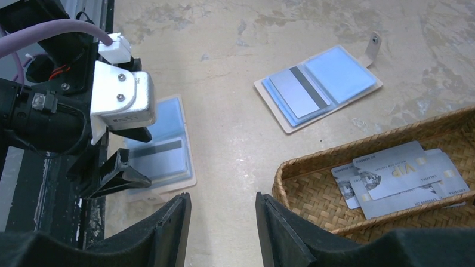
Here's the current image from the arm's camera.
Scanning the photo from its right edge to its left, does the centre come before or after the greyish printed card at pixel (344, 171)? Answer in JSON. -> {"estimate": "after"}
If I crop the image to keep only what lies right of the gripper, will the greyish printed card at pixel (344, 171) still be in the crop? Answer in JSON. -> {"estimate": "yes"}
